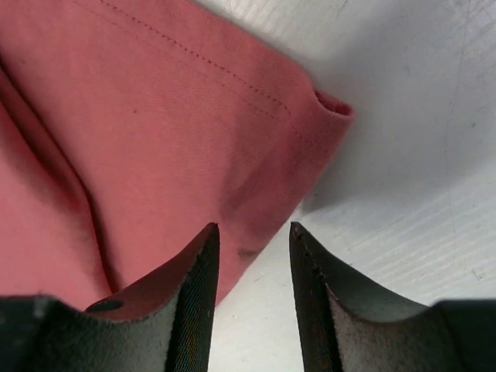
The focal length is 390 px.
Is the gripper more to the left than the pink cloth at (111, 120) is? No.
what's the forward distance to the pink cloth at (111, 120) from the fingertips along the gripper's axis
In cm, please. 3.2 cm.
